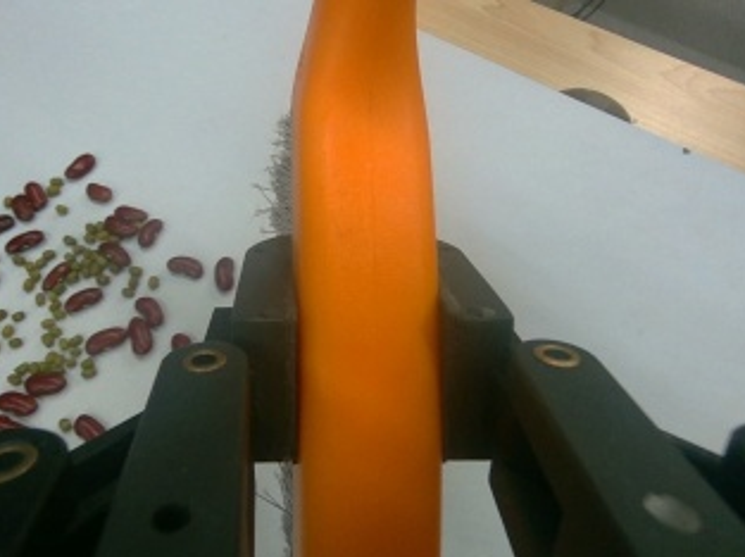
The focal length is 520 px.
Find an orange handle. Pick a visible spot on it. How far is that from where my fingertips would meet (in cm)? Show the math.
Where the fingertips would meet: at (351, 315), depth ~ 11.2 cm
Orange handle: at (365, 255), depth ~ 7.1 cm
Ahead = object depth - fingertip depth = 7.1 - 11.2 = -4.1 cm
Right of the fingertips ~ -0.1 cm
Down from the fingertips ~ -1.1 cm
Total distance = sqrt(ahead**2 + right**2 + down**2) = sqrt((-4.1)**2 + (-0.1)**2 + (-1.1)**2) = 4.2 cm
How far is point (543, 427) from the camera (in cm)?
6.1
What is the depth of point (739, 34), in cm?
121.0
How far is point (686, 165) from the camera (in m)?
0.263
